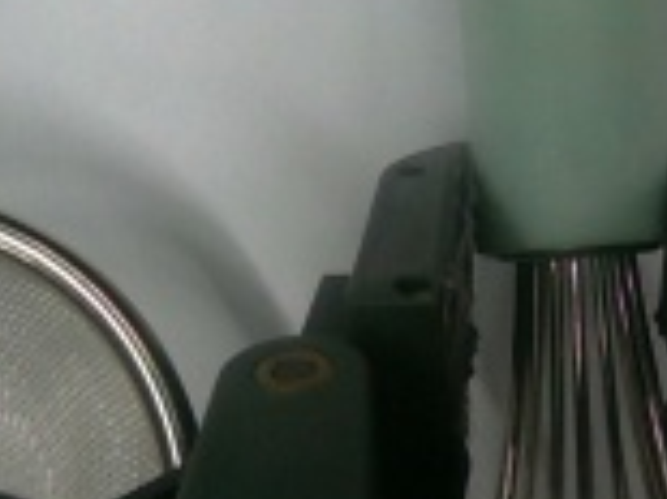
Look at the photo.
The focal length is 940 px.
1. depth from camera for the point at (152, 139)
That's 4.8 in.
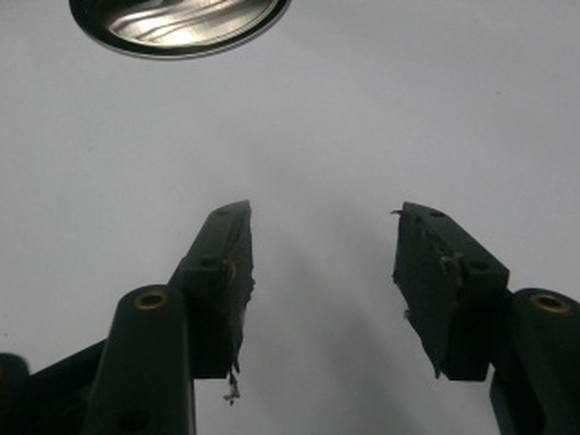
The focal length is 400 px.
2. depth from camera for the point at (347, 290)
That's 6.6 in.
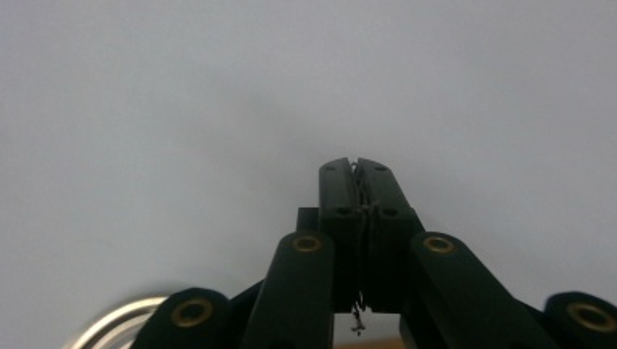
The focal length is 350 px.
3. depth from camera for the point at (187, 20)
That's 8.2 in.
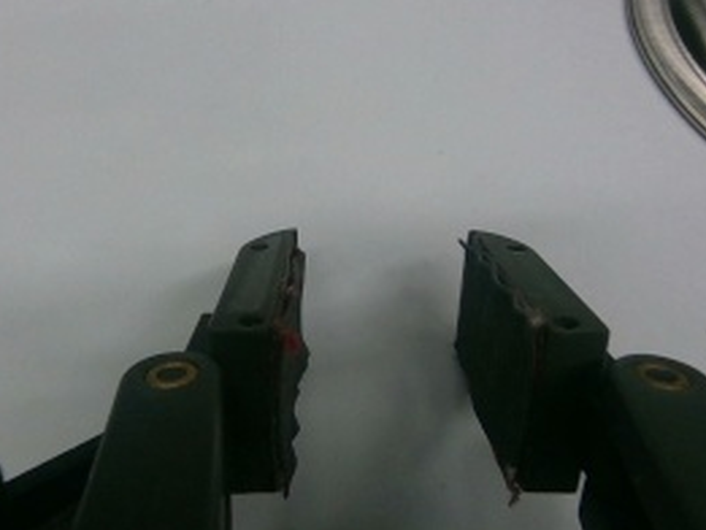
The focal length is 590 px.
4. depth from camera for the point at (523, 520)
That's 3.8 in.
